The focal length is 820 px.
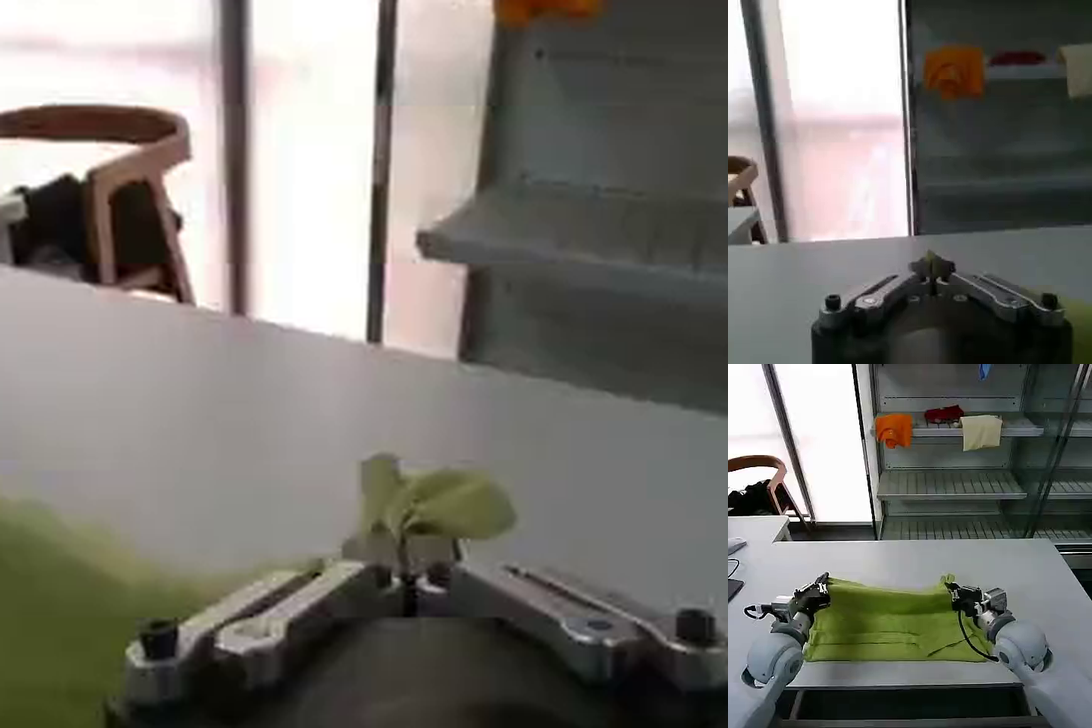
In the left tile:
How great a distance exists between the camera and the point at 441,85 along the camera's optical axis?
1607 millimetres

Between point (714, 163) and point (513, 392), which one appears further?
point (714, 163)

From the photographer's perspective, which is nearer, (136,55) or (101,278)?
(101,278)

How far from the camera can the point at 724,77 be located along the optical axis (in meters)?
1.221

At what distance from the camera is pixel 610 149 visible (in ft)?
4.358

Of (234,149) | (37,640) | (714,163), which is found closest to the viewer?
(37,640)

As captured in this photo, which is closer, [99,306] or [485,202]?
[99,306]

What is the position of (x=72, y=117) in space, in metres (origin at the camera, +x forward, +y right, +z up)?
(1.951, -0.691, 0.585)

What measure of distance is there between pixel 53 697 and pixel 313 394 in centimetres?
28.7

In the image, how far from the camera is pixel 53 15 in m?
2.048

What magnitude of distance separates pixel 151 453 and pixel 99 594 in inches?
7.75

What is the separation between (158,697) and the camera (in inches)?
5.26

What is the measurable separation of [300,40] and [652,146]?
0.821 metres

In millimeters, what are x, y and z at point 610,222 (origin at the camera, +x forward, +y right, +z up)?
(1177, 359, 205)

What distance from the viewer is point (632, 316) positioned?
137.3cm

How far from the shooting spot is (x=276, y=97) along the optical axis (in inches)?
71.84

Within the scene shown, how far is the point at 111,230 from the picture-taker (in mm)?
1737

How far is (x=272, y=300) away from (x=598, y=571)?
1712 mm

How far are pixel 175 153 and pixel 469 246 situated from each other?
880mm

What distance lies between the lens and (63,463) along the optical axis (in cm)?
43.5

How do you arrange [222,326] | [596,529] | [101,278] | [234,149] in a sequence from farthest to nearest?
[234,149] > [101,278] > [222,326] > [596,529]

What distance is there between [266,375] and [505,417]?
6.27 inches

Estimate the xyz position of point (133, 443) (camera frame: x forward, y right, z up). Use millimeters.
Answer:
(456, -128, -45)
